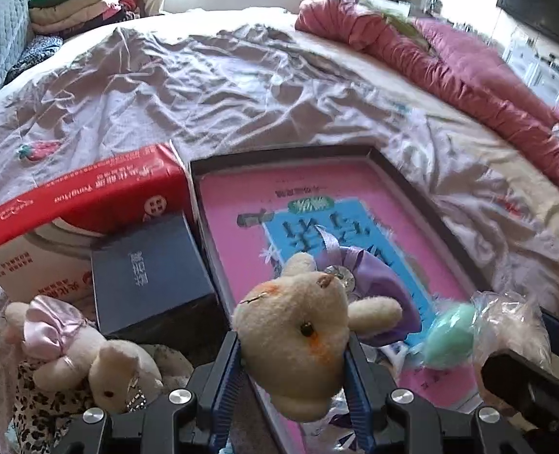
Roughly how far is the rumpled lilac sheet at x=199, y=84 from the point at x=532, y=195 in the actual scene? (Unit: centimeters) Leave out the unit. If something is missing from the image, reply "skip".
67.4
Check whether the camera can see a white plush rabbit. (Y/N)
Y
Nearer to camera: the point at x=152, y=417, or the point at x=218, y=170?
point at x=152, y=417
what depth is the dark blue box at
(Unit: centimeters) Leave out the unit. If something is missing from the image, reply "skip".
16.7
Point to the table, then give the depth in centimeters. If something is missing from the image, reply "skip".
skip
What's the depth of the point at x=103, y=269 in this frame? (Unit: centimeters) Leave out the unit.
16.6
